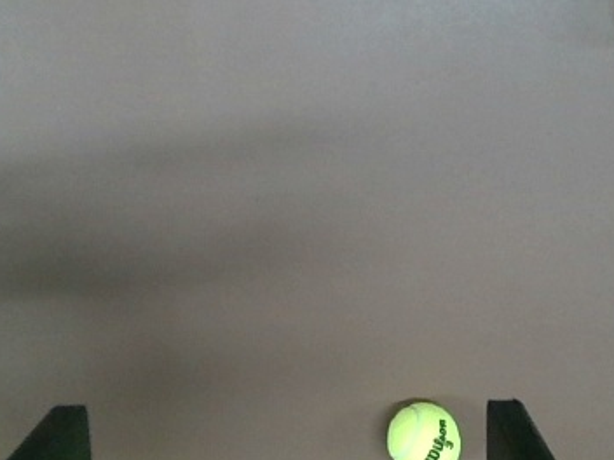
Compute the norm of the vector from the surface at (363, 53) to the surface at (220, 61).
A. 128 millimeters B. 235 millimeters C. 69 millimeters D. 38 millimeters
A
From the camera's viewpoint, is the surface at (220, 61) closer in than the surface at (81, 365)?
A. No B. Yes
B
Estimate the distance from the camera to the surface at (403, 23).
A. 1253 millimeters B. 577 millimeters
B
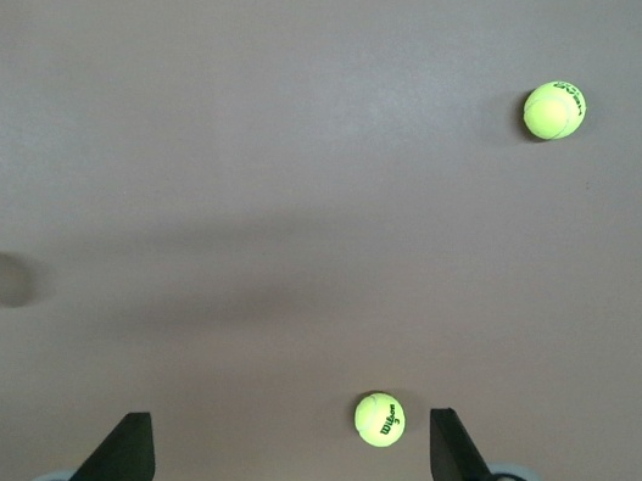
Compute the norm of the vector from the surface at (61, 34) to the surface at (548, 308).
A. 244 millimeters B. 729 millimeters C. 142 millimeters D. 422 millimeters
B
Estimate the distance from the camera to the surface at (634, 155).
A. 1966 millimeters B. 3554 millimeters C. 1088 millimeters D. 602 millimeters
D
